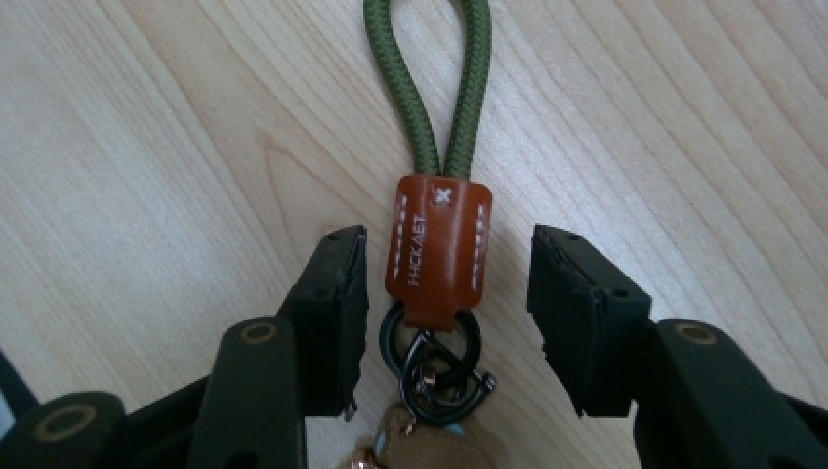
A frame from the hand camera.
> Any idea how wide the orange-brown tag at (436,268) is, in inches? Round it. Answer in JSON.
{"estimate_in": 1}
